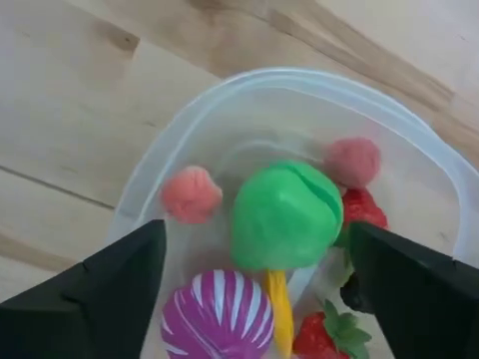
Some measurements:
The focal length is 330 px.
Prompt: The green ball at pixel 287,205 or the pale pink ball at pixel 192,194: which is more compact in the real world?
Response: The pale pink ball.

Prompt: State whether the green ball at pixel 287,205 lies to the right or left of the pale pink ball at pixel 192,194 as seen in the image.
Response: Right.

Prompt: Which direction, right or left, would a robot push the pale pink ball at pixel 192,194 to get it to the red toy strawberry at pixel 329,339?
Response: Right.

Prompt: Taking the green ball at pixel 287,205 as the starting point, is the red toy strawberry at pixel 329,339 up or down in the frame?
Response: Down.

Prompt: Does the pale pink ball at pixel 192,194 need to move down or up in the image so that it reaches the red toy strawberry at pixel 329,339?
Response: Down.

